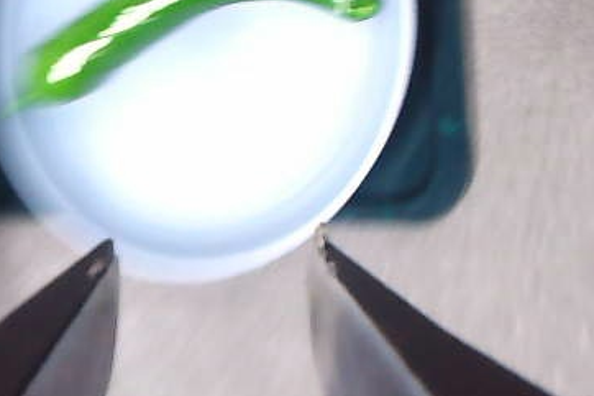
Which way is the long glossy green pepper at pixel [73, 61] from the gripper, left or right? left
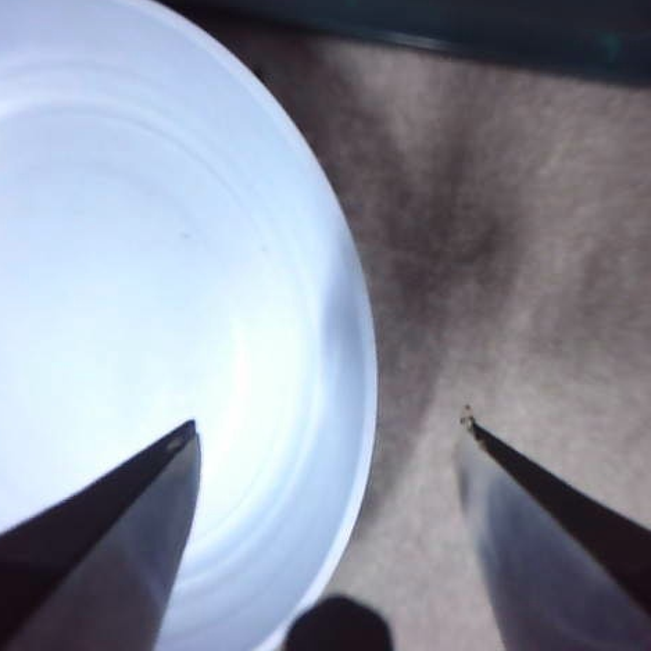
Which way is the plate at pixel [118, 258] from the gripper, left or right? left
